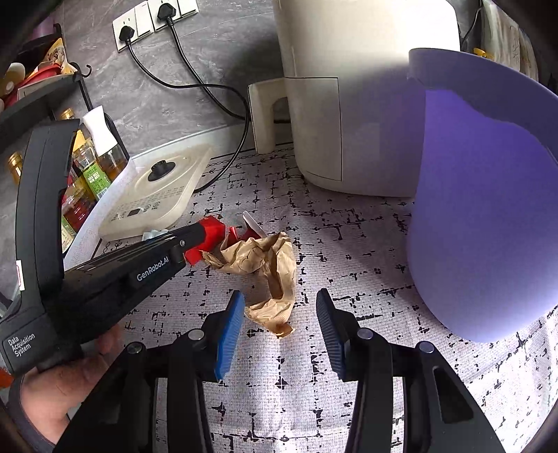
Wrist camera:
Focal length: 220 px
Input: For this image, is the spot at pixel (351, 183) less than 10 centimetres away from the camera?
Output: No
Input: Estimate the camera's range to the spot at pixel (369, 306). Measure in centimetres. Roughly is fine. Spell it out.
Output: Fifteen centimetres
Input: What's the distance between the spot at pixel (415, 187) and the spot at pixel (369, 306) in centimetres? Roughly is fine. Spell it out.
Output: Fifteen centimetres
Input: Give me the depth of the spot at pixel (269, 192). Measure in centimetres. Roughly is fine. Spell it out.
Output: Twenty-seven centimetres
